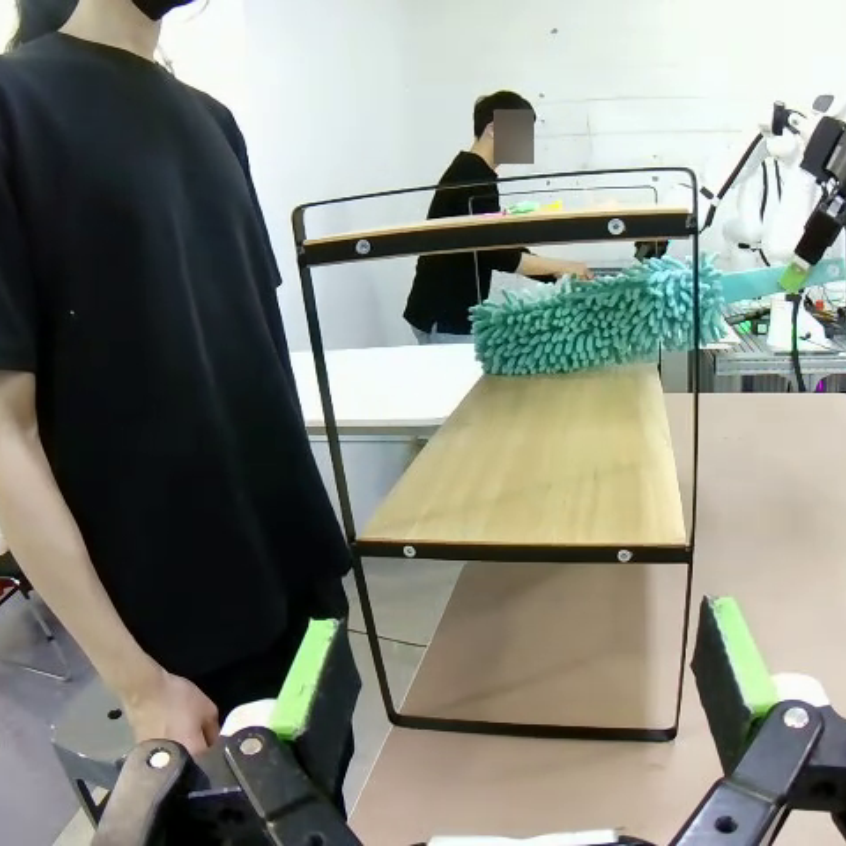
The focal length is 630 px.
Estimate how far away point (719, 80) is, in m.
2.856
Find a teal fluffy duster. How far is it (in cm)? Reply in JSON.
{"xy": [573, 325], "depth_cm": 66.1}
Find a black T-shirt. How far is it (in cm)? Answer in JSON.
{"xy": [96, 259], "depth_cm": 40.9}
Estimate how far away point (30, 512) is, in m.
0.378
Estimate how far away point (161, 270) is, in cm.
46.0
